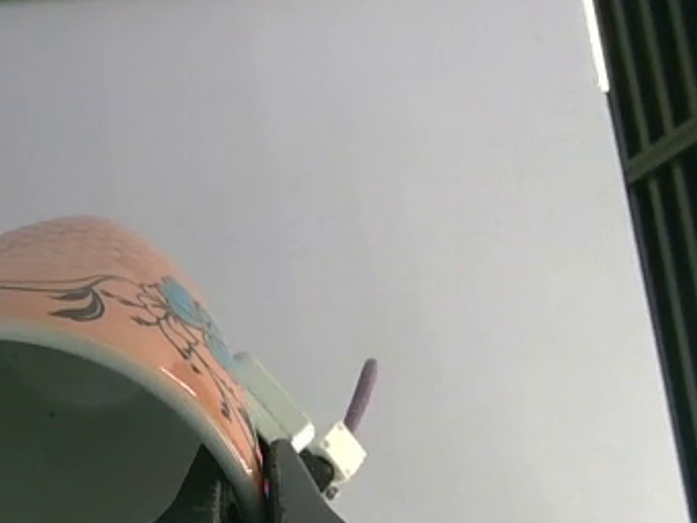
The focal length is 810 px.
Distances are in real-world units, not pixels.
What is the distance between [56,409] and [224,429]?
8.5 centimetres

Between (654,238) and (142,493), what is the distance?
294.3 cm

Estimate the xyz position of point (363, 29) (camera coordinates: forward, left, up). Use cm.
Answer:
(97.1, -1.5, 26.5)

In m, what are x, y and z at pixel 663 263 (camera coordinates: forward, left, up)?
(2.899, -1.074, -0.015)

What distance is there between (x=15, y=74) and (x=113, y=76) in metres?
0.11

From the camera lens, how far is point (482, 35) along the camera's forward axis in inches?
38.83

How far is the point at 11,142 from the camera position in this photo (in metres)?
0.89

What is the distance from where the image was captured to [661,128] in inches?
108.62

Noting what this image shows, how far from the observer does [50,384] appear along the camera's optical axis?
18.4cm

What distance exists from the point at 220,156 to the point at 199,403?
32.50 inches

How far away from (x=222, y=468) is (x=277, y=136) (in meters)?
0.84

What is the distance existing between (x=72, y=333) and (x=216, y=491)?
1.19 inches

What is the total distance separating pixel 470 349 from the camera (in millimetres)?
916

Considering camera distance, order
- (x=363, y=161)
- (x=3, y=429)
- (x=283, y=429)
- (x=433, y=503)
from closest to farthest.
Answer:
(x=3, y=429)
(x=283, y=429)
(x=433, y=503)
(x=363, y=161)

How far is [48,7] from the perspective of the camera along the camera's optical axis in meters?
0.93

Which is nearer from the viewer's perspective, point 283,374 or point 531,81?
point 283,374

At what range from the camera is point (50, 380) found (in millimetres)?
184

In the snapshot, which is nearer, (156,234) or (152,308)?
(152,308)

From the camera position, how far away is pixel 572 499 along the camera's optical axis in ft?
2.96

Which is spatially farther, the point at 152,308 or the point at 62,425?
the point at 62,425

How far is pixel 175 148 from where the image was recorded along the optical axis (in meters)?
0.92

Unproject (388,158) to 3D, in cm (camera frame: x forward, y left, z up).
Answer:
(94.5, -4.3, 11.5)

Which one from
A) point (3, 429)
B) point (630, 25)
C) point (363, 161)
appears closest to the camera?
point (3, 429)
